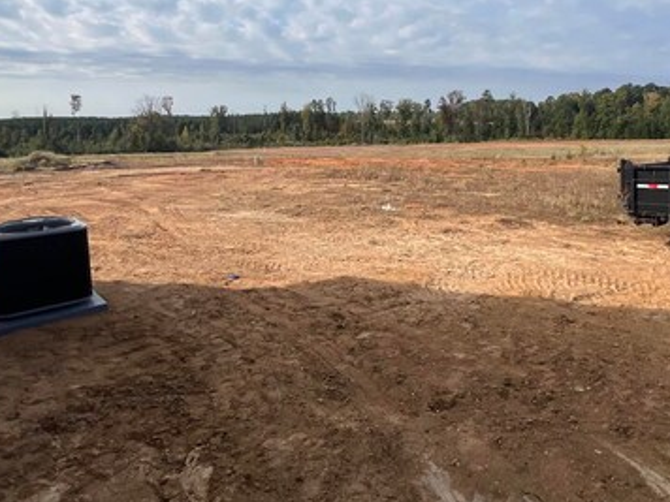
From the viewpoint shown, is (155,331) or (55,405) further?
(155,331)

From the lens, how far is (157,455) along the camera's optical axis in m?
4.10

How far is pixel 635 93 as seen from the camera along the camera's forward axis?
235 feet

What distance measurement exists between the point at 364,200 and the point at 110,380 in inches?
462

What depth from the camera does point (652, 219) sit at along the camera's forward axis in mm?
8987

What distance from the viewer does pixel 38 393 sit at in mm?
5020

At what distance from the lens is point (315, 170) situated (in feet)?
90.4

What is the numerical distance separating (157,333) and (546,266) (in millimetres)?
5400

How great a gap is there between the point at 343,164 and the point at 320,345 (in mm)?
25556

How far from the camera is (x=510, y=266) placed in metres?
8.38

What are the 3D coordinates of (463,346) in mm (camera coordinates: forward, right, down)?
(5569, 1255, 888)

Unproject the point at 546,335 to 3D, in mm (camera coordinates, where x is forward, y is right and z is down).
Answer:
(5698, 2120, 812)

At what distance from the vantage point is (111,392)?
16.4ft

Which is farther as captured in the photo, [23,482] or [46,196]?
[46,196]

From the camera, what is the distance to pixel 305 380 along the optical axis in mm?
5054

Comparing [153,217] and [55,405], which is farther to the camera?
[153,217]

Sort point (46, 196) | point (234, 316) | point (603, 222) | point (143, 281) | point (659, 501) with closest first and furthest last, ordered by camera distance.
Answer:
point (659, 501), point (234, 316), point (143, 281), point (603, 222), point (46, 196)

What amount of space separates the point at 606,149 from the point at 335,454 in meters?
41.8

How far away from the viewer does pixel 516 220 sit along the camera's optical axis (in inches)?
480

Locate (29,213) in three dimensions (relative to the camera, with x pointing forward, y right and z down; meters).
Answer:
(16.32, -8.43, -1.16)

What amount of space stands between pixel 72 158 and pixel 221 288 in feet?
130

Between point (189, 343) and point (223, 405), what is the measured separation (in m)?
1.43

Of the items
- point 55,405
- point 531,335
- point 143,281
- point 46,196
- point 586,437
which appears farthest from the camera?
point 46,196
